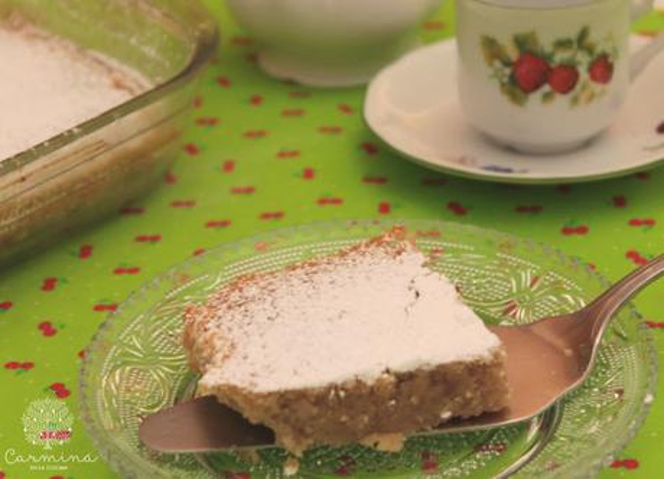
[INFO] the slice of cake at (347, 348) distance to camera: 477 millimeters
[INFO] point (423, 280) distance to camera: 507 millimeters
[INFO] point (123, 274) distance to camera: 587 millimeters
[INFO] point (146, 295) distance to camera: 535 millimeters
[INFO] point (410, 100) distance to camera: 675 millimeters
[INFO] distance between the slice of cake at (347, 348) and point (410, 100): 217 millimeters
